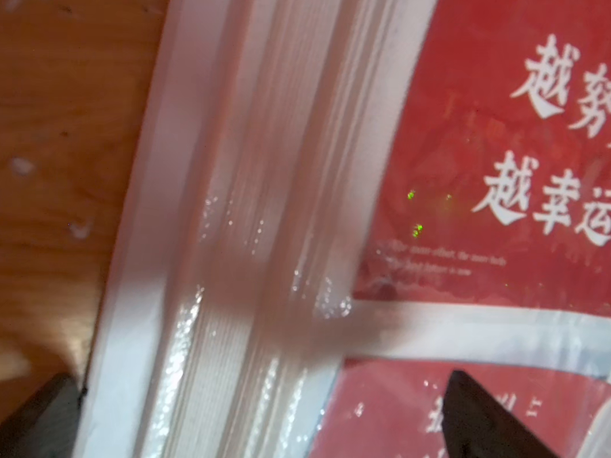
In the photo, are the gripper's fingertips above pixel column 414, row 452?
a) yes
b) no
a
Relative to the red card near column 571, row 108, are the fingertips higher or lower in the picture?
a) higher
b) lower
b
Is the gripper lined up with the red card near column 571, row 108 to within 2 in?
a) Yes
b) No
b
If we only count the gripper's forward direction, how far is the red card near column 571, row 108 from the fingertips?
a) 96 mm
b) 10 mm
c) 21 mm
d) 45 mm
d
